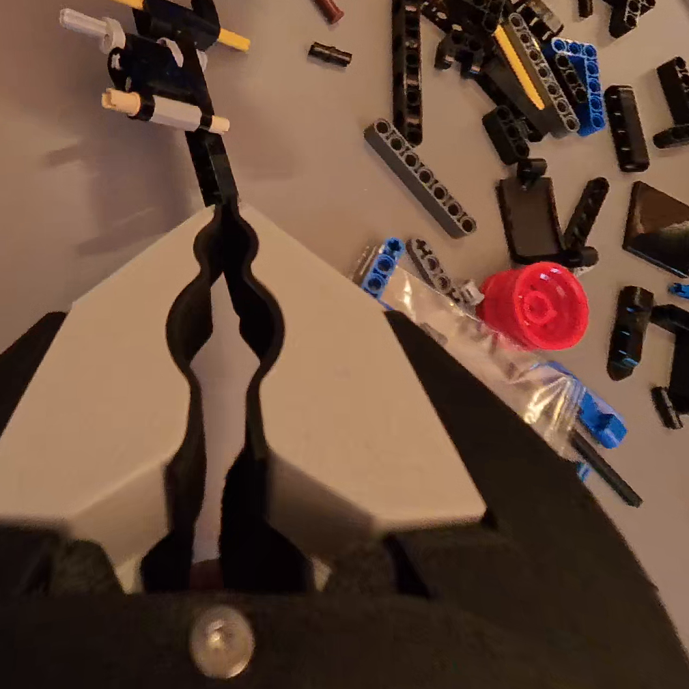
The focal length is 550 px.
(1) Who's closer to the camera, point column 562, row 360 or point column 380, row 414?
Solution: Point column 380, row 414.
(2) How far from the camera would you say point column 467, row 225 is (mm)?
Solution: 216 millimetres.
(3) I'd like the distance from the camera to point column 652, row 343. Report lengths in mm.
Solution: 258 millimetres.
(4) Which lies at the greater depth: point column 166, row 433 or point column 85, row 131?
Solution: Point column 85, row 131.
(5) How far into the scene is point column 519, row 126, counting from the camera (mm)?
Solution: 229 millimetres.
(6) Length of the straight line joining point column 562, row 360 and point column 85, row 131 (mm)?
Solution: 197 millimetres.
